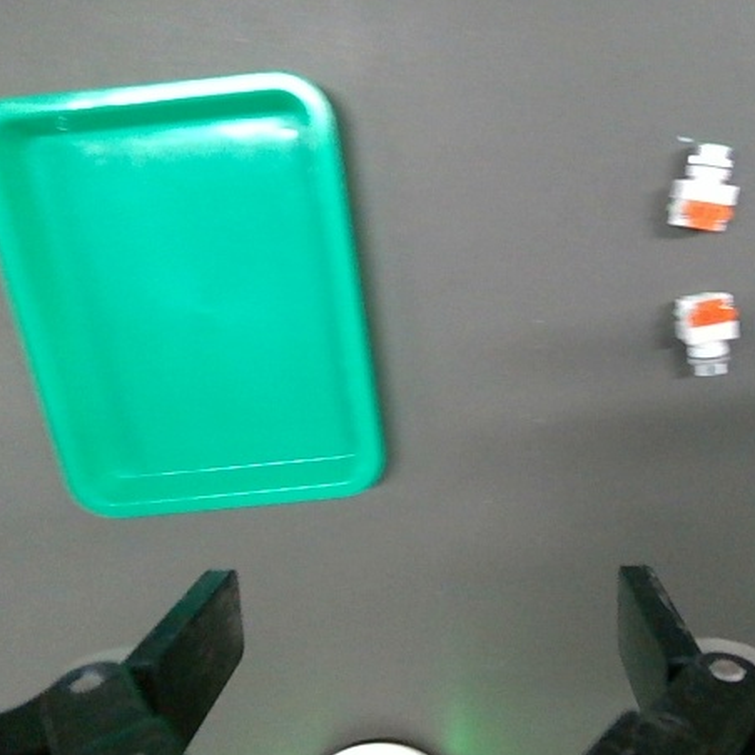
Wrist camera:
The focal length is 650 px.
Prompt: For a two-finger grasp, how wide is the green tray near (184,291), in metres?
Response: 0.269 metres

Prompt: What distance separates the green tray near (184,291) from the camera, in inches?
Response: 20.5 inches

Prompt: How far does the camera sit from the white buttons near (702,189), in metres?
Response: 0.482 metres

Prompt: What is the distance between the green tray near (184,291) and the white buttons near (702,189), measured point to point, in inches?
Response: 16.2 inches

